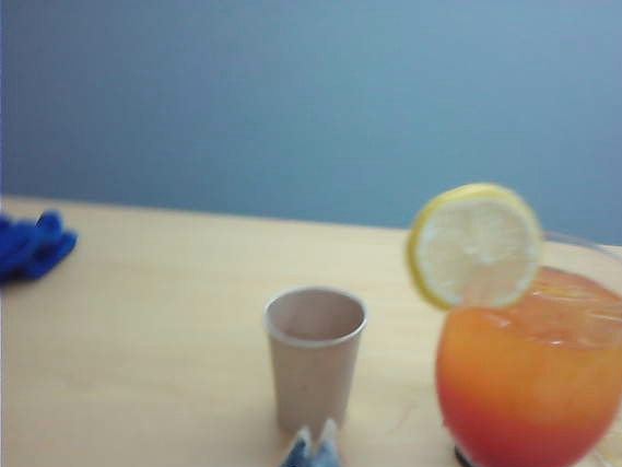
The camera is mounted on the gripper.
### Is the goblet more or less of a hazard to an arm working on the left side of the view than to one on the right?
less

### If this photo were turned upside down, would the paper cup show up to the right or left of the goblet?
right

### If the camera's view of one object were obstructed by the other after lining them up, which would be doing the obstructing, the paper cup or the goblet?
the goblet

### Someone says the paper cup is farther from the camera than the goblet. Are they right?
yes

